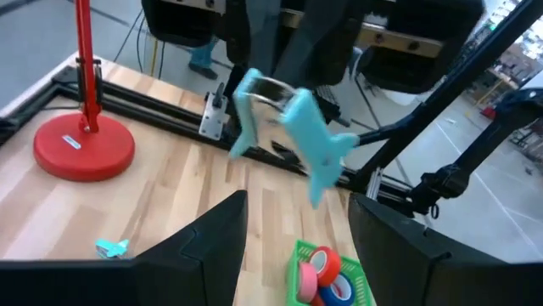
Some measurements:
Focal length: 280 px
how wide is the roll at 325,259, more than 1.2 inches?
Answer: Yes
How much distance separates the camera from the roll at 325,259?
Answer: 18.6 inches
